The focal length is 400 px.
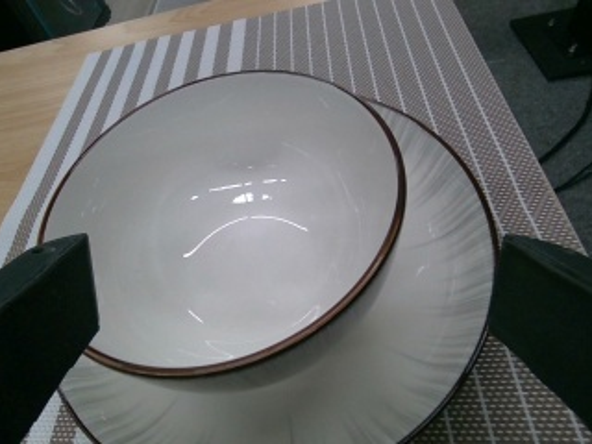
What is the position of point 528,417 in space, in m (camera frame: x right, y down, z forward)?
(0.077, 0.065, 0.142)

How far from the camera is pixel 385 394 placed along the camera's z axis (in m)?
0.14

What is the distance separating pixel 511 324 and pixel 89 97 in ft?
1.08

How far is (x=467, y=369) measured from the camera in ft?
0.40

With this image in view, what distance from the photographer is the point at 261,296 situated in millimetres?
172

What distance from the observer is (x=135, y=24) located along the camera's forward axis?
0.37m

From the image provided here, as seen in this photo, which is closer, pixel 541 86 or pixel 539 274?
pixel 539 274

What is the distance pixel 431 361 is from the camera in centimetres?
13.7

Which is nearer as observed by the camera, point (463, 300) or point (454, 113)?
point (463, 300)

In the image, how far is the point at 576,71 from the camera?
1.15m

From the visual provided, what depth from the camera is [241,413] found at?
0.485 ft

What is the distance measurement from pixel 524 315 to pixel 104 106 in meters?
0.31

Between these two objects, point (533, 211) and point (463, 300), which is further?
point (533, 211)

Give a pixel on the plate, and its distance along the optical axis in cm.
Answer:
[422,313], 15.4 cm

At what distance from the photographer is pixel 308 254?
17.9 centimetres

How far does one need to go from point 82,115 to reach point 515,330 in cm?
31.3

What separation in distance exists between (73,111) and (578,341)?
1.103 feet

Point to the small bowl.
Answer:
[228, 217]

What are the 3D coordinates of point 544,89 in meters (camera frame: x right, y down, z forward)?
(0.673, -0.361, 1.156)
